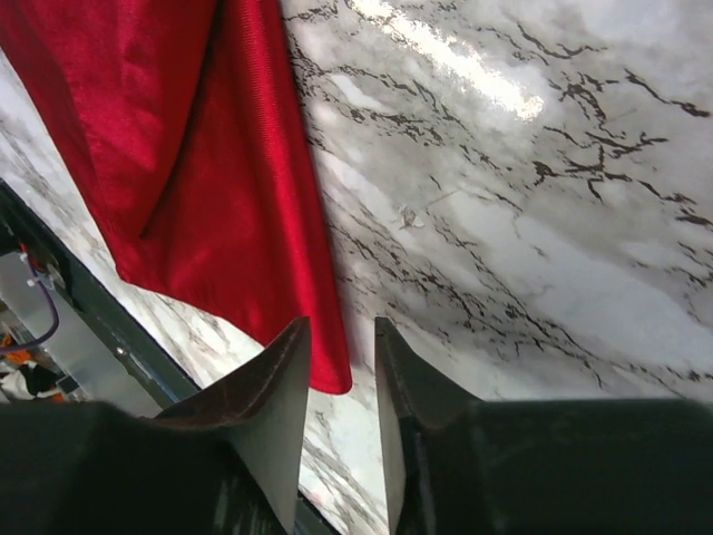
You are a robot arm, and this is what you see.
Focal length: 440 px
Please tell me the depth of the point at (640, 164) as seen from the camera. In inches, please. 3.5 inches
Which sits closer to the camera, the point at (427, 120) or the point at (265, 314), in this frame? the point at (427, 120)
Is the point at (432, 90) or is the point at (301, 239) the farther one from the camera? the point at (301, 239)
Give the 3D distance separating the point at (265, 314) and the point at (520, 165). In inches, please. 5.7 inches
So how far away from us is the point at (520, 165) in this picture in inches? 4.1 inches
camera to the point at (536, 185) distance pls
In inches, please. 4.1 inches
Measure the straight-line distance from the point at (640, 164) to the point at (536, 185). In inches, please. 0.9 inches
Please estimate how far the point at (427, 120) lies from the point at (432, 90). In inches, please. 0.3 inches
